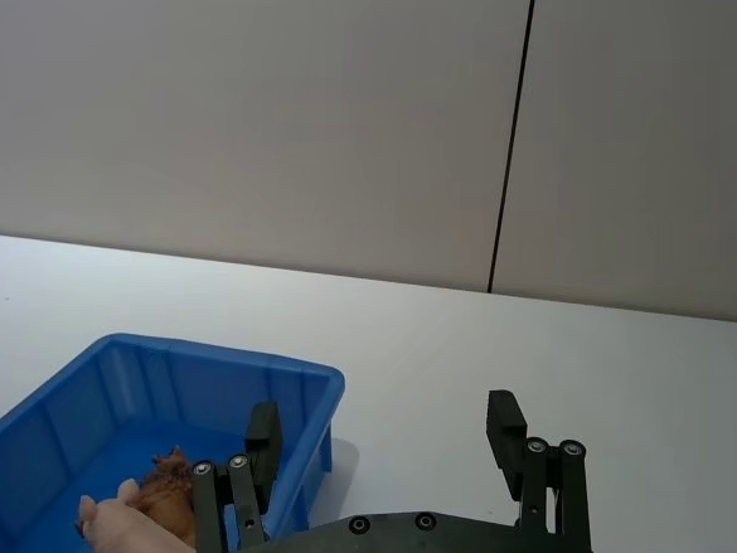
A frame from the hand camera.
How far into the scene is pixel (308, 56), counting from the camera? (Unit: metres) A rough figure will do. 0.49m
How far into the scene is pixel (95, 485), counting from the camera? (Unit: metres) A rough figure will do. 0.32m
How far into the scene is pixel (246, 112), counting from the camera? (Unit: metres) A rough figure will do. 0.53m
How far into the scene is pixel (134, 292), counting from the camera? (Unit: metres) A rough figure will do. 0.55m
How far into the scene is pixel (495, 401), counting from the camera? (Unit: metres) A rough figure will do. 0.17m
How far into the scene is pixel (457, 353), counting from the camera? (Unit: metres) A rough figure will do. 0.46m
